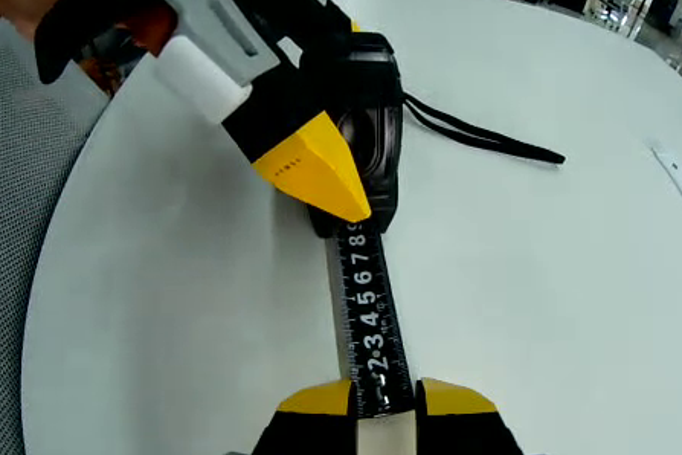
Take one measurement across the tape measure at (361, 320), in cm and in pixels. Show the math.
Actual size ≈ 2.3 cm
Edges: (342, 325), (395, 313)
Size in the image = √((395 − 342)² + (325 − 313)²) = 54 px
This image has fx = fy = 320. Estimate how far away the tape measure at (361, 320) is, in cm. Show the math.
Distance = focal length × actual size / size in the image = 320 × 2.3 / 54 = 13.6 cm
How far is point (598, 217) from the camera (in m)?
0.191
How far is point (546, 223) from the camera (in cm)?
18.3
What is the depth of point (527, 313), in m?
0.150
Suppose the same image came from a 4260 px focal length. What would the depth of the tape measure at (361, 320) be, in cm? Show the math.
Distance = focal length × actual size / size in the image = 4260 × 2.3 / 54 = 181.4 cm
